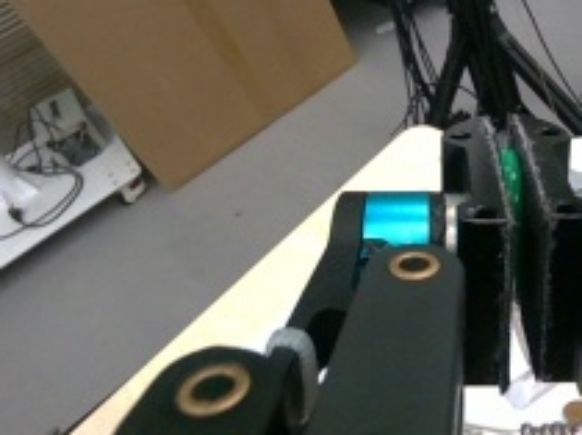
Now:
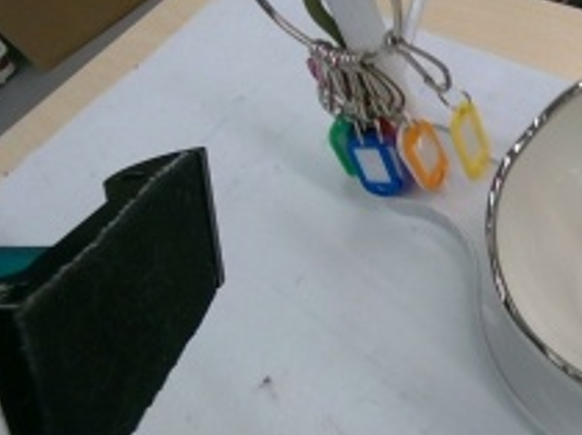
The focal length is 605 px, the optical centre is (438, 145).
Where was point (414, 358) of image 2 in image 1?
out of view
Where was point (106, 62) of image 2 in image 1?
[269, 273]
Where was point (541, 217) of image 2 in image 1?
out of view
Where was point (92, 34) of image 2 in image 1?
[216, 158]
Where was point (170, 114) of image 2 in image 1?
hidden
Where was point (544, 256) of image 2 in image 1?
out of view
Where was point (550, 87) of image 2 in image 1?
out of view
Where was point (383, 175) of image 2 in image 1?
out of view
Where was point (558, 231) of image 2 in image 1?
out of view
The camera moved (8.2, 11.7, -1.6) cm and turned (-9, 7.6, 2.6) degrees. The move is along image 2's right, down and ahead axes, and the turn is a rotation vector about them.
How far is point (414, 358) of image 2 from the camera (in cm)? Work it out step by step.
In image 1: out of view, so can't triangulate
Estimated depth ≈ 29.9 cm
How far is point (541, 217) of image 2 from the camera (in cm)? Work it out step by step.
In image 1: out of view, so can't triangulate
Estimated depth ≈ 26.4 cm
